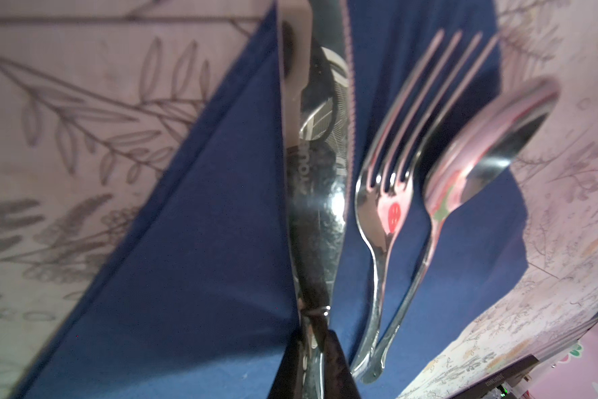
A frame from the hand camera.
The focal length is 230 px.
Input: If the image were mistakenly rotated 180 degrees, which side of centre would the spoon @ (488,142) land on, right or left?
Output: Left
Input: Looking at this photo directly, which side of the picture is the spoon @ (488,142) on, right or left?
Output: Right
